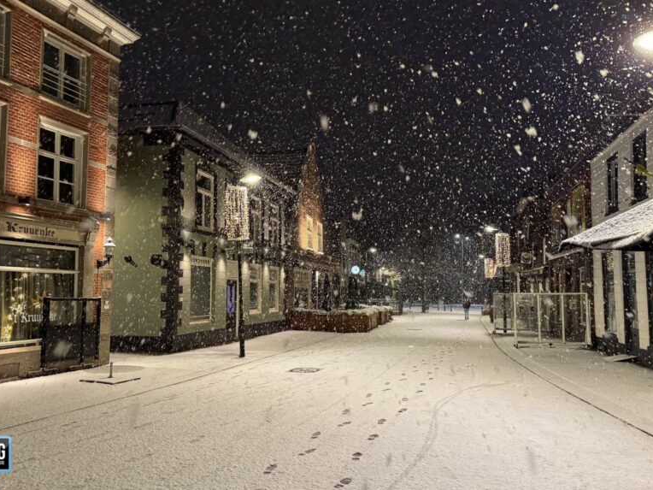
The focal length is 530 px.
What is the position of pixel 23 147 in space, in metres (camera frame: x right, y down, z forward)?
(-7.28, -2.34, 12.80)

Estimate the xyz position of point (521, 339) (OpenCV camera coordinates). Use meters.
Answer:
(8.28, 4.03, 22.39)

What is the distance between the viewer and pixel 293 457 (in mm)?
6035

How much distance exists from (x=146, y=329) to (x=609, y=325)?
52.6 feet

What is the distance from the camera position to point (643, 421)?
7884 mm

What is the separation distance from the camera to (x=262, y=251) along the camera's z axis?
2670 centimetres

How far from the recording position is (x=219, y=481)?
5257mm

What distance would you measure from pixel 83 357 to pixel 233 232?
650cm

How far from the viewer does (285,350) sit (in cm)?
1878

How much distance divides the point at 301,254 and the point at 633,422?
2515cm

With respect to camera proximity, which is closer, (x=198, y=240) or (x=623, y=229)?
(x=623, y=229)

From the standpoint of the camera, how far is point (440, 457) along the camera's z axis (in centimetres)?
599

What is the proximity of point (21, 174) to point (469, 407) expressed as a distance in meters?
11.3

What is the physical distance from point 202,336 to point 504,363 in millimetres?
11007

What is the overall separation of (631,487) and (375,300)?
55891 mm

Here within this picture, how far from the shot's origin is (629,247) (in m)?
12.4

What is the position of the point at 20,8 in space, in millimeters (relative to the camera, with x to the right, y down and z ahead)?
(-7289, -5647, 12704)

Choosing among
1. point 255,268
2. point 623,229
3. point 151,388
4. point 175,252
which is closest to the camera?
point 151,388

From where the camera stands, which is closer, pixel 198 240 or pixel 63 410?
pixel 63 410

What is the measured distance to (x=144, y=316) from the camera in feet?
60.5

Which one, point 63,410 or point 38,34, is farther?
point 38,34

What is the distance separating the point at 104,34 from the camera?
15281 mm

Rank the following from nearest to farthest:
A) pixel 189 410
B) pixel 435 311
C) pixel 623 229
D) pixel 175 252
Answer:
pixel 189 410, pixel 623 229, pixel 175 252, pixel 435 311
